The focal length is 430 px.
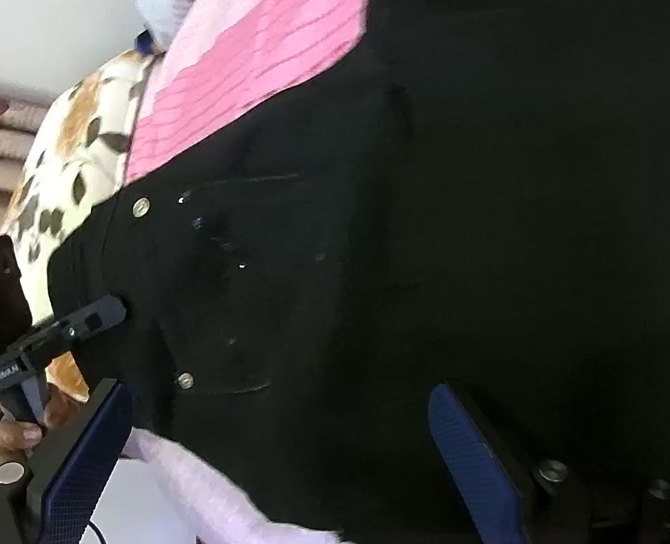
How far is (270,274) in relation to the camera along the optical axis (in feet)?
0.656

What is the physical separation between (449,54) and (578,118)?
2.32 inches

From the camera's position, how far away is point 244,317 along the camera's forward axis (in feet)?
0.678

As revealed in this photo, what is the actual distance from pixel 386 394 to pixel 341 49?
0.190 m

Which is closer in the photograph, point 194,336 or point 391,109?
point 391,109

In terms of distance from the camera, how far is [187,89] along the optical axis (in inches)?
17.73

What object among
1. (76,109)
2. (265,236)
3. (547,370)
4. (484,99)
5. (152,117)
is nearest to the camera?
(547,370)

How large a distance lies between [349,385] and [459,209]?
0.250ft

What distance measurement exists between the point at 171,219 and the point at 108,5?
72.0 centimetres

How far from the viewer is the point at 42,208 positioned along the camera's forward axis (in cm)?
61.8

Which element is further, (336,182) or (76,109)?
(76,109)

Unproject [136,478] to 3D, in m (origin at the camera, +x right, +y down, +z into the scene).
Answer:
(-0.625, 0.683, 1.151)

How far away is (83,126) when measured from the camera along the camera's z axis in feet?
1.950

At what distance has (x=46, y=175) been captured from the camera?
636 mm

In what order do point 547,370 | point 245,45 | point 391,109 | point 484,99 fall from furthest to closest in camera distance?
point 245,45 → point 391,109 → point 484,99 → point 547,370

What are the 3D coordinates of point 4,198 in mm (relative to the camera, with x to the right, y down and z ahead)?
(-825, -185, 818)

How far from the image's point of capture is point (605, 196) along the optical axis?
0.099 m

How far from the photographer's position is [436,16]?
0.144 metres

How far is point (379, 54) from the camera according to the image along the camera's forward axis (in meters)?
0.167

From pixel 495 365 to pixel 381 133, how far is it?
9.7 centimetres

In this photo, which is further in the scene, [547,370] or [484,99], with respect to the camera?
[484,99]

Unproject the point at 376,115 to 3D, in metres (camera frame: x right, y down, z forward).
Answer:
(0.018, -0.064, 0.165)
